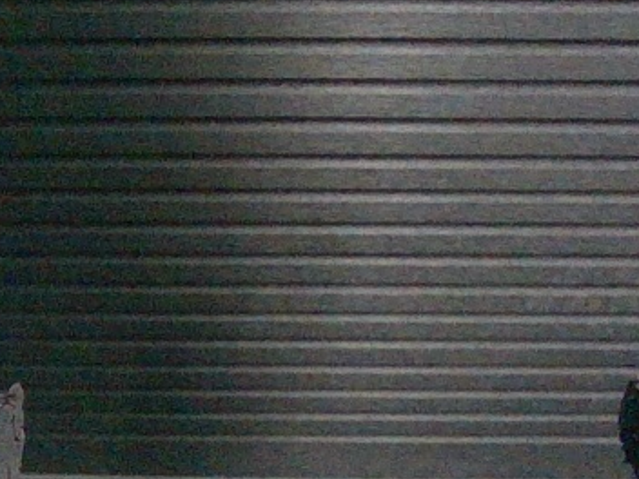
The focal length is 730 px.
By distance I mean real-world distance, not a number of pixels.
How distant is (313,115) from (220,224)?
8.4 cm

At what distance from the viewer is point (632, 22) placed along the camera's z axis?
388mm

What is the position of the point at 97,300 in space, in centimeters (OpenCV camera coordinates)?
(-13.8, 3.8, 44.1)

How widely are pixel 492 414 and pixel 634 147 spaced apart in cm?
20.0

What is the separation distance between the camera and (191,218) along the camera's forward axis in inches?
16.55

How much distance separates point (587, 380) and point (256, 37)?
12.37 inches

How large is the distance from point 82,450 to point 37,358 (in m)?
0.084

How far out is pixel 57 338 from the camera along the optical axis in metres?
0.452

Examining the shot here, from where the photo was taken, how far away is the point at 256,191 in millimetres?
417

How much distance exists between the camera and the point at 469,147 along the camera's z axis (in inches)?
16.37

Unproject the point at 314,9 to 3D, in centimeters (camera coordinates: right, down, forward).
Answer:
(-0.3, -11.5, 36.9)

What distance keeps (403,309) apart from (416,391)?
6.7cm

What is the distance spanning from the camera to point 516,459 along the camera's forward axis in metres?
0.529

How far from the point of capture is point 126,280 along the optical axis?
0.436 metres

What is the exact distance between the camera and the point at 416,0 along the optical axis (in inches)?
14.67

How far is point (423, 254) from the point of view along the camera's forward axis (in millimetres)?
449

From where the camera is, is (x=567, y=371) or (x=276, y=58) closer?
(x=276, y=58)

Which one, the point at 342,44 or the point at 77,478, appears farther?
the point at 77,478

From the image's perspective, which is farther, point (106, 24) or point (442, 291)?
point (442, 291)

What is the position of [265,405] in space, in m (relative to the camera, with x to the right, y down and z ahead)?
(-0.037, 0.112, 0.492)

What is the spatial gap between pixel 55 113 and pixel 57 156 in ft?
0.085
